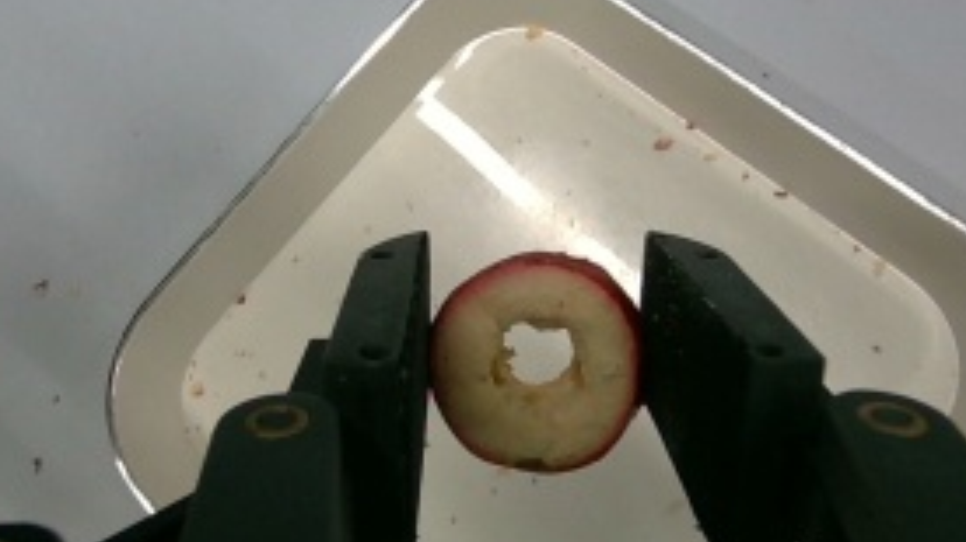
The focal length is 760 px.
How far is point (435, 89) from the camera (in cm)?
18.9
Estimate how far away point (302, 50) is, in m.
0.204
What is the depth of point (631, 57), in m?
0.172
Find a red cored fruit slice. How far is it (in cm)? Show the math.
Position in the image: (537, 428)
Edge pixels: (535, 253), (535, 470)
Apparent size = 470 - 253 = 217 px
Physical size ≈ 2.3 cm
Depth = focal length × physical size / apparent size = 760 × 2.3 / 217 = 8.1 cm
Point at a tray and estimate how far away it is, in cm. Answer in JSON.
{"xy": [530, 127], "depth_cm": 18.0}
